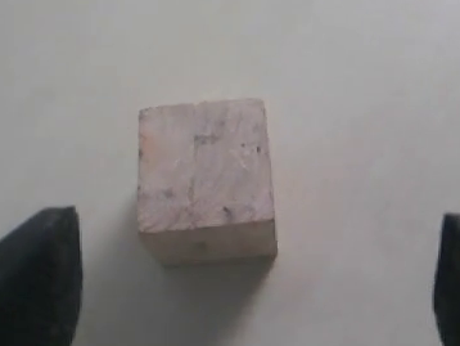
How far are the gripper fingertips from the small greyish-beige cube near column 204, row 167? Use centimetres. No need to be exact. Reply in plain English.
Roughly 7 cm.
